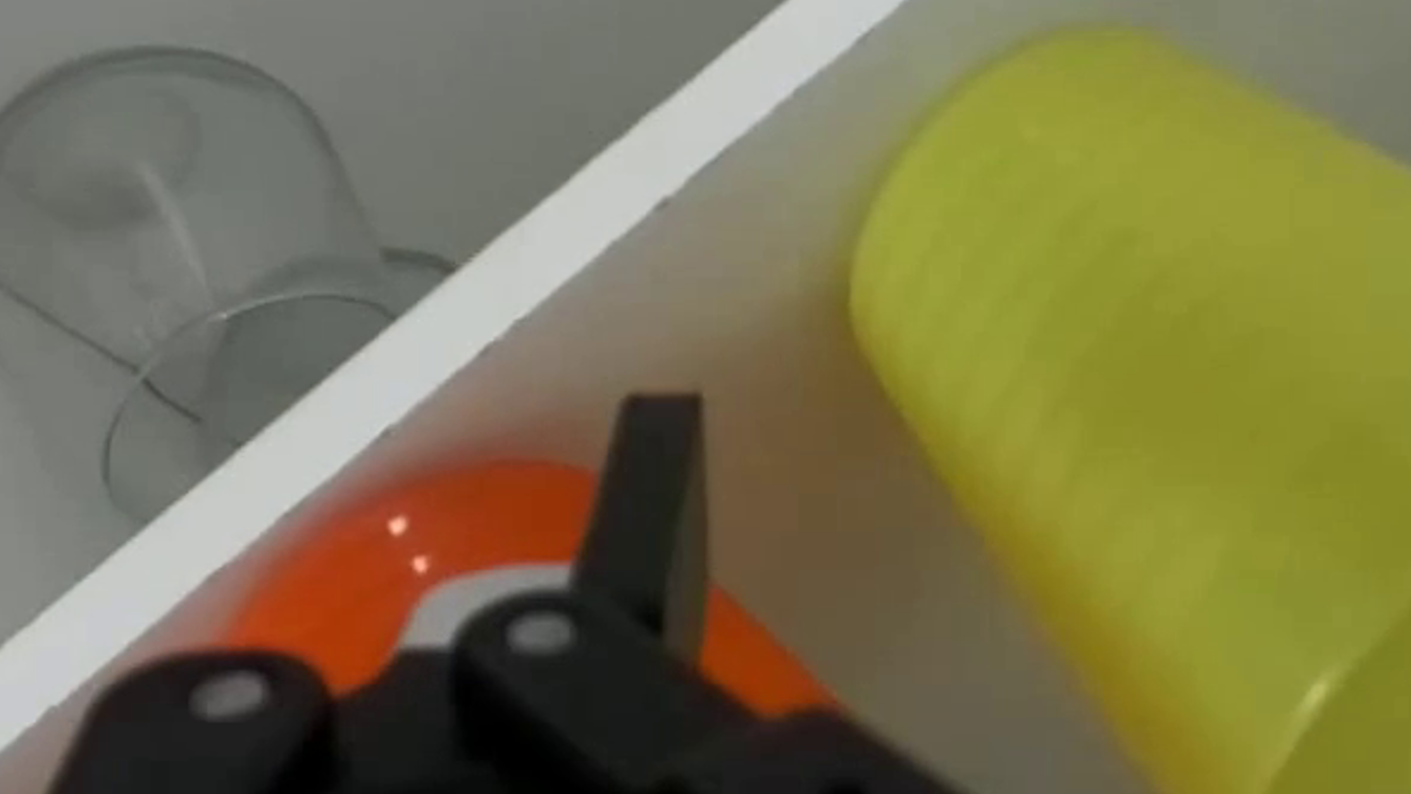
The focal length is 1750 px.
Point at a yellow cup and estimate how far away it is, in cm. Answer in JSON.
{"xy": [1216, 387], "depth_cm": 17.5}
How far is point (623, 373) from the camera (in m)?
0.206
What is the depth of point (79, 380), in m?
0.421
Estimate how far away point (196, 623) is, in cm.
19.2
